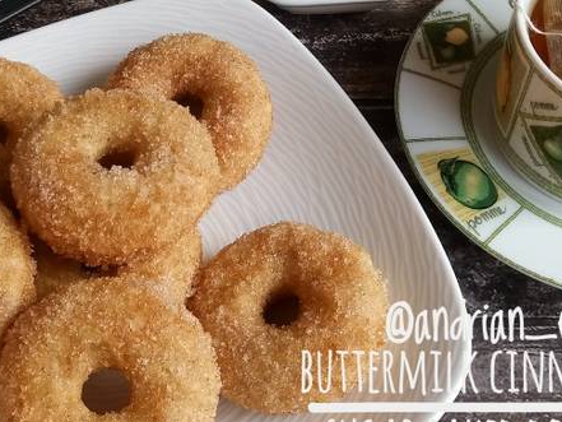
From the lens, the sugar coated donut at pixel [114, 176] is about 0.490 m away.
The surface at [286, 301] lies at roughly 0.511 m from the camera.
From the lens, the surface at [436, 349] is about 0.485 m away.
